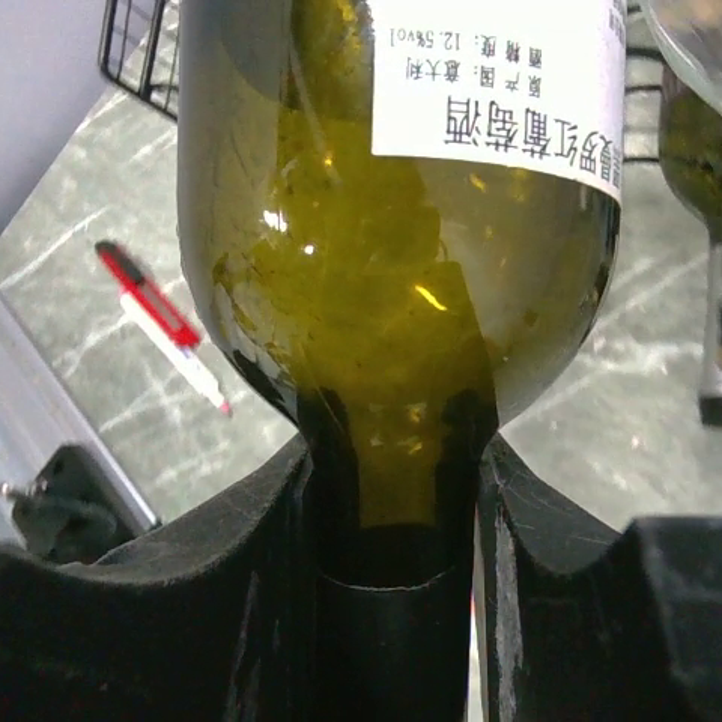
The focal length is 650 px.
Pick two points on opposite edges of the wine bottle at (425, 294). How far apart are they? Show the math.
True span ~ 6.5 cm
Edges: (193, 294), (602, 294)
Span in the image = 602 - 193 = 409 px
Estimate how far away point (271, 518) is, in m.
0.089
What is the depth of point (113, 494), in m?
0.397
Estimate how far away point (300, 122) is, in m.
0.084
